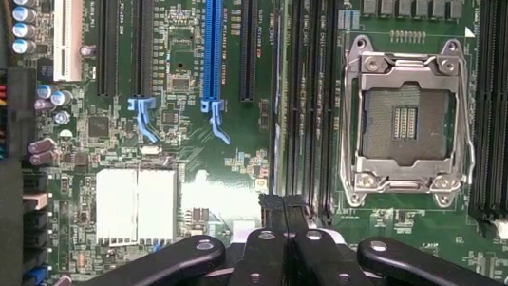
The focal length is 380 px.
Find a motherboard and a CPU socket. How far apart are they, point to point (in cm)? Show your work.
Motherboard: pixel (326, 34), depth ≈ 22.2 cm
CPU socket: pixel (405, 128), depth ≈ 22.6 cm
Difference in the image plane ≈ 7.5 cm
Depth difference = 22.6 - 22.2 = 0.4 cm
Total distance = sqrt(difference in the image plane^2 + depth difference^2) = sqrt(7.5^2 + 0.4^2) = 7.5 cm
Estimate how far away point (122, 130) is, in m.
0.222
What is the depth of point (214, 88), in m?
0.215
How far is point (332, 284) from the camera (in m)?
0.083
